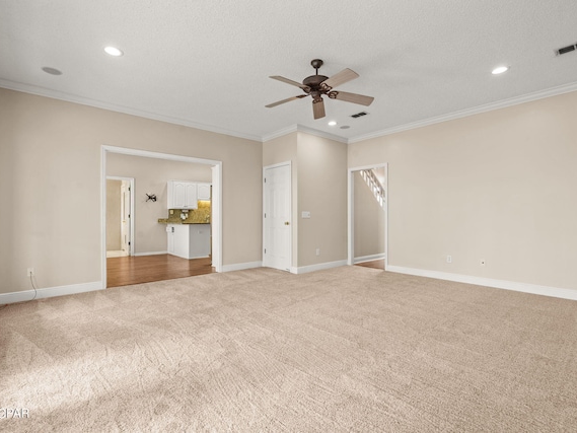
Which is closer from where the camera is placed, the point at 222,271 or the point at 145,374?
the point at 145,374

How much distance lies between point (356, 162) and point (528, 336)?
446 centimetres

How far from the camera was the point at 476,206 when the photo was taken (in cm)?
483

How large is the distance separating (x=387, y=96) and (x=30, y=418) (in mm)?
4884

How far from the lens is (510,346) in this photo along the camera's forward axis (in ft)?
8.30

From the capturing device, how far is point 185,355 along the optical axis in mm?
2294

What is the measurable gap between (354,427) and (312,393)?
1.13 feet

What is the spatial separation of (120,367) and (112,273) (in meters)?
4.15

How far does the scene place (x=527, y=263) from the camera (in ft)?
14.2

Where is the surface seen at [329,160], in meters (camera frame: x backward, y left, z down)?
(-6.26, -0.86, -1.19)

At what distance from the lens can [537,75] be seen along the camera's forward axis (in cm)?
370

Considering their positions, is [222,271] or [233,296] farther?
[222,271]

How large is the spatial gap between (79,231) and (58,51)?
234cm

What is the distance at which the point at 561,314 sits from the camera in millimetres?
3355

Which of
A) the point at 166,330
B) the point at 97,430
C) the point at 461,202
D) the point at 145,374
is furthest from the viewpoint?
the point at 461,202

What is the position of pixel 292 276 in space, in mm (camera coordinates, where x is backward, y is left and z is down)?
(-5328, -67, 1095)

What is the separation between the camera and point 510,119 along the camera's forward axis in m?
4.50

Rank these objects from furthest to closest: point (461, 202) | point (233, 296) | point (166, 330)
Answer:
point (461, 202) > point (233, 296) > point (166, 330)

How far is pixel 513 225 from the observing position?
4.47 meters

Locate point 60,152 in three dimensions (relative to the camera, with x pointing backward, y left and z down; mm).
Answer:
(-3969, 3181, -888)

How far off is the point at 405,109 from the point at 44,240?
18.7ft

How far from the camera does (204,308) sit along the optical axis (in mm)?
3471

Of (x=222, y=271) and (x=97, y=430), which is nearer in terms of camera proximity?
(x=97, y=430)
